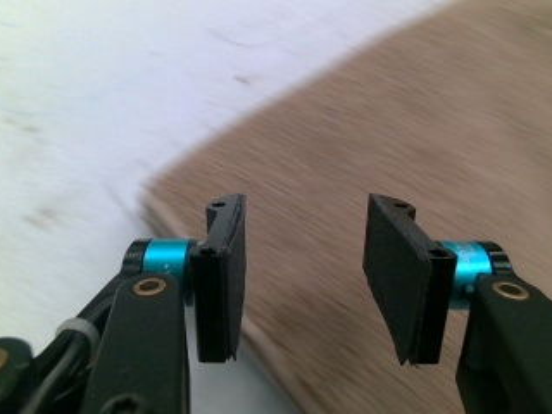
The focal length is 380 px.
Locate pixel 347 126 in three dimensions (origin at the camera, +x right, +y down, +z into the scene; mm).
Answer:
(39, -44, 206)

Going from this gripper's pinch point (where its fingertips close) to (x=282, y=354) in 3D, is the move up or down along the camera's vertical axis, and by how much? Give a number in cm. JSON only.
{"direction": "down", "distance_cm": 4.6}

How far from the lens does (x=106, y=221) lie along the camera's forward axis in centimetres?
15.9

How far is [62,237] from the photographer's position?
153 mm

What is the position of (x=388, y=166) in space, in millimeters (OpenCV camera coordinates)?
(58, -21, 192)

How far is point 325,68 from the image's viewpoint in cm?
23.4

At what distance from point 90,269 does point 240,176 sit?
0.076 metres

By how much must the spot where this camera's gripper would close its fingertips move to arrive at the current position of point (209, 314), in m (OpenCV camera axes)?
(-0.022, 0.014, -0.038)

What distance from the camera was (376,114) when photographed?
213mm

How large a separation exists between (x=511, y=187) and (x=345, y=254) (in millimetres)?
100

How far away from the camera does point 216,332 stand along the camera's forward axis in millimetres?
77

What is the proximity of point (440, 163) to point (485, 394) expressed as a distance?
0.149 m

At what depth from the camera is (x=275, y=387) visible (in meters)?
0.129

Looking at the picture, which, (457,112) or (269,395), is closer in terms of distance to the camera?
(269,395)

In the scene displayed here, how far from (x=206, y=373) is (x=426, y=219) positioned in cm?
11.7

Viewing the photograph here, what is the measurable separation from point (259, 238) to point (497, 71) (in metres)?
0.206

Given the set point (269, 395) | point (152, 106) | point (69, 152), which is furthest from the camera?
point (152, 106)

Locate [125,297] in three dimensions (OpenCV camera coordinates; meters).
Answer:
(-0.026, 0.016, 0.065)

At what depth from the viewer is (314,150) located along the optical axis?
193mm

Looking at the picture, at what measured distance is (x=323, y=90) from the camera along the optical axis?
221 millimetres

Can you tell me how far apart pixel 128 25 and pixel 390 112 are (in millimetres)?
176

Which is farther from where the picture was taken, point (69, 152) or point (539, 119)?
point (539, 119)

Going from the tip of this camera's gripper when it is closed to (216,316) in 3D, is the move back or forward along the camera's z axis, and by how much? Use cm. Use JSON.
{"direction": "back", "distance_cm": 3.8}

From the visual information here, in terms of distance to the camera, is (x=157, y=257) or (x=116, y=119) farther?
(x=116, y=119)

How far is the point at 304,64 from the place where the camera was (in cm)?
23.4

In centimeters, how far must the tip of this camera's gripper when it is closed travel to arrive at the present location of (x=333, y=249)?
5.2

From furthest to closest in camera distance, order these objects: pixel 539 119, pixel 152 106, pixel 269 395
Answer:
pixel 539 119 → pixel 152 106 → pixel 269 395
